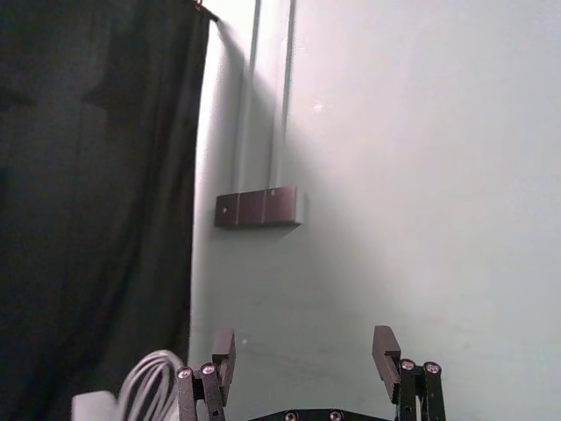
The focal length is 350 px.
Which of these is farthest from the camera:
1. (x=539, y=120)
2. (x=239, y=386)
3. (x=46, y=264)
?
(x=239, y=386)

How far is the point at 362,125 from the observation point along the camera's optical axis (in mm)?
784

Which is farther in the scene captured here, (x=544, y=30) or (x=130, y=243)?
(x=130, y=243)

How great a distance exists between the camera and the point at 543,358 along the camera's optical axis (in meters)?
0.534

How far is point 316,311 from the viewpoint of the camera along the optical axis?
2.527 feet

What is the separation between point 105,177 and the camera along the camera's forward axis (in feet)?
2.808

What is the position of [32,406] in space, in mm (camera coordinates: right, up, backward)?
(-526, -416, -730)

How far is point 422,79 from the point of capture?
724 millimetres

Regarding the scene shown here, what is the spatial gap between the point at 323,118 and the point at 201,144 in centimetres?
39.4

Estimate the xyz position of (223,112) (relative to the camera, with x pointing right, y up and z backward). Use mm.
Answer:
(-171, 298, -1043)

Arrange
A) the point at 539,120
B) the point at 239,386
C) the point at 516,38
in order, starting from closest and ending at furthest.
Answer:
the point at 539,120 < the point at 516,38 < the point at 239,386

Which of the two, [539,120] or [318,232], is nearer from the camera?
[539,120]

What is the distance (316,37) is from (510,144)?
1.786ft

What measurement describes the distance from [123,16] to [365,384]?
108.8cm

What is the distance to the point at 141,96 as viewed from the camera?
37.26 inches

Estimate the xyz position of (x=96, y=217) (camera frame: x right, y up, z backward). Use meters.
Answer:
(-0.445, -0.016, -0.836)

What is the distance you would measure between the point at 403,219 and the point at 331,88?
1.227 feet

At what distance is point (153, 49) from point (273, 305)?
31.13 inches

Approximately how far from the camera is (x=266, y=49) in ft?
3.284

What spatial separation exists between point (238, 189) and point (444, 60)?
57.3cm

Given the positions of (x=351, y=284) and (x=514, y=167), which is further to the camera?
(x=351, y=284)

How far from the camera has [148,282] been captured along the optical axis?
2.975 ft

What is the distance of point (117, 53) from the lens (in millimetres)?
910
